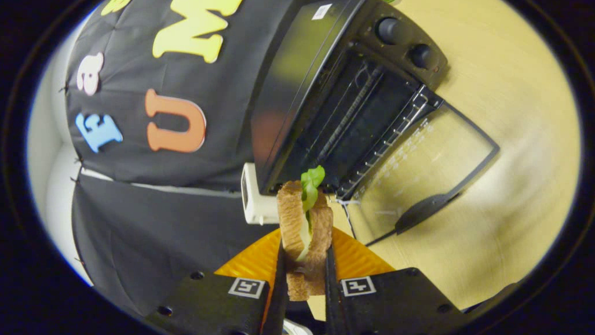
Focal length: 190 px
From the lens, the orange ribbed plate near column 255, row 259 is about 9.2 cm away.
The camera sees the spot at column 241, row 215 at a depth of 92.6 cm.
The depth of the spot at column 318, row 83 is 16.8 cm.
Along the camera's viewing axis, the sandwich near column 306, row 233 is 10.5 cm out.
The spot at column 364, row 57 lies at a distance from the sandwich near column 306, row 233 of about 19.7 cm.
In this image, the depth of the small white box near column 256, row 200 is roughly 51.6 cm.
